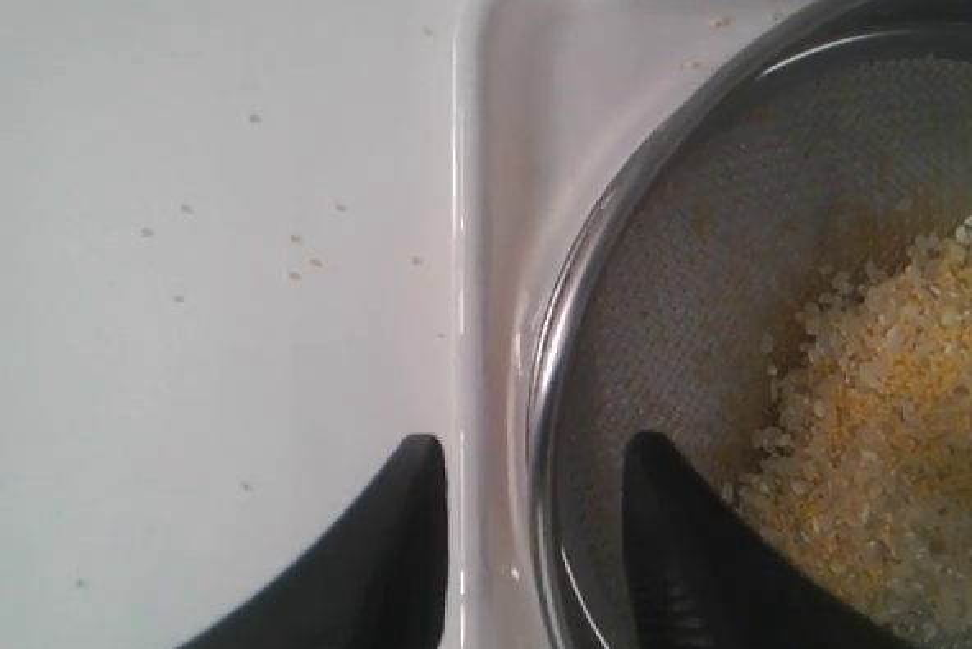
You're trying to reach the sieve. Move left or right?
For the sieve, it's right.
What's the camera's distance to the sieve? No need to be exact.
About 21cm from the camera.
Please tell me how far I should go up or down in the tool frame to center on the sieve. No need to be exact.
A correction of 4cm up.
